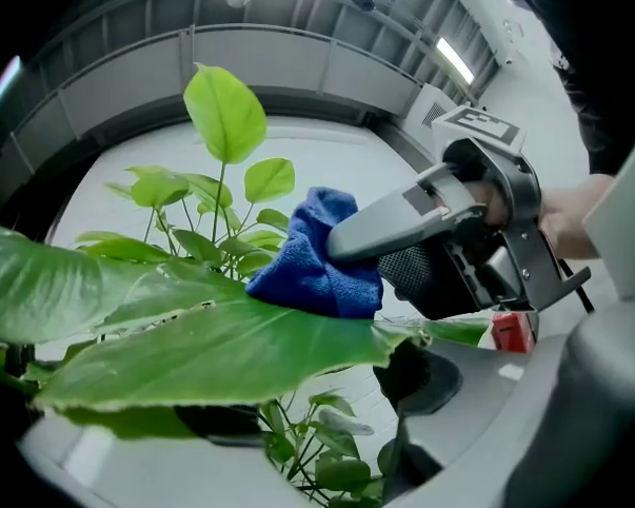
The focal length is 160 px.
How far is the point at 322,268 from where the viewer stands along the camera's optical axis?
10.5cm

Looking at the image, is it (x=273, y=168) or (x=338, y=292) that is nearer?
(x=338, y=292)

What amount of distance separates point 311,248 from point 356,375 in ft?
2.136

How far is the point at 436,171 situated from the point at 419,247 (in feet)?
0.203

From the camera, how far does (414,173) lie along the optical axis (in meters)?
1.523

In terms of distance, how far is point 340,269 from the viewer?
0.347ft

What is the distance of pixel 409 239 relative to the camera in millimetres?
85

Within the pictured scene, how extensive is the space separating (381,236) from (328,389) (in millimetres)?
638

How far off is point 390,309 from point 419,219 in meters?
0.720

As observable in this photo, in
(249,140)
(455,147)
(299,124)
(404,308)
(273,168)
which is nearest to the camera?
(455,147)

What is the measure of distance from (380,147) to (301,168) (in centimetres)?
127.0

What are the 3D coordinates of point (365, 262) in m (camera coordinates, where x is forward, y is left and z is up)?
(0.106, -0.033, -0.006)

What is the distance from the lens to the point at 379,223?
0.295ft

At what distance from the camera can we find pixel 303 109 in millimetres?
1553

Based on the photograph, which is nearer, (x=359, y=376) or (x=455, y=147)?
(x=455, y=147)

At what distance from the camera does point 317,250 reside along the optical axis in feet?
0.364

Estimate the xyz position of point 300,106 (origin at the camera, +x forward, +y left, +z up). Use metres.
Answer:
(1.523, 0.218, 1.797)

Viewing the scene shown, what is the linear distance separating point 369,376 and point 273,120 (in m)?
2.224

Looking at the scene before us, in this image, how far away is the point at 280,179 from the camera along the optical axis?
290 millimetres

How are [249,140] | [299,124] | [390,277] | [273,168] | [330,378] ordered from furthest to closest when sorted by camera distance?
1. [299,124]
2. [330,378]
3. [273,168]
4. [249,140]
5. [390,277]

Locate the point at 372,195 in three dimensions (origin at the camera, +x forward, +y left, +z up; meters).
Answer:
(1.073, -0.395, 0.425)

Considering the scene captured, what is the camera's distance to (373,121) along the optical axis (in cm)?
182.4
